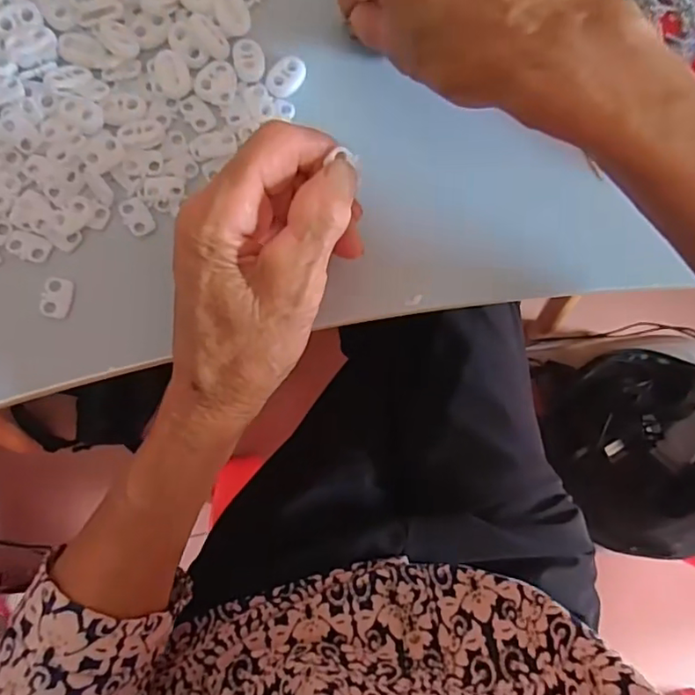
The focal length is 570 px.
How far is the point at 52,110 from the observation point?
10.25 inches

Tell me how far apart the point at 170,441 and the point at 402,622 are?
19.6 centimetres

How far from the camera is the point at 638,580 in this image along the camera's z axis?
1096mm

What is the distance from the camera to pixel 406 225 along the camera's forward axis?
0.920 ft

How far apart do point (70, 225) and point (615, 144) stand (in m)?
0.228

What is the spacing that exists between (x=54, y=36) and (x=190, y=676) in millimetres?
343

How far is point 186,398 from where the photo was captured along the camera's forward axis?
22.4cm

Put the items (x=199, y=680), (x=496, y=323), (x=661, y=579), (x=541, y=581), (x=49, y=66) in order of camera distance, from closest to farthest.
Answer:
(x=49, y=66) → (x=199, y=680) → (x=541, y=581) → (x=496, y=323) → (x=661, y=579)

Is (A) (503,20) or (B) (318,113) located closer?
(A) (503,20)

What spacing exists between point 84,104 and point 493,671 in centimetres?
34.8

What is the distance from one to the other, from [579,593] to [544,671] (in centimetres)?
13.5

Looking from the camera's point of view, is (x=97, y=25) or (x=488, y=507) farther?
(x=488, y=507)

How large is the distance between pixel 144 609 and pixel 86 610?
25 mm

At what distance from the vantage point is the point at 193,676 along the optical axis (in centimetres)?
32.9

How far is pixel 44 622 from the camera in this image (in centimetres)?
24.5

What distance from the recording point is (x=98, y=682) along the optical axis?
0.252 meters

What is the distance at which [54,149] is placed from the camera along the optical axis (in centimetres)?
26.1

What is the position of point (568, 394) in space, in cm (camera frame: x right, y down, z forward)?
(26.7, 5.7, 68.7)

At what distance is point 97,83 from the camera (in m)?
0.265

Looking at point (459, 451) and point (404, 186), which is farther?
point (459, 451)

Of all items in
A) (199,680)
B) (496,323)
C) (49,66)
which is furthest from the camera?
(496,323)

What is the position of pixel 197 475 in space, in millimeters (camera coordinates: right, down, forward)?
(-62, 53, 235)

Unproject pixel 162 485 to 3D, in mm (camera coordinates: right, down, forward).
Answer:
(-76, 56, 232)
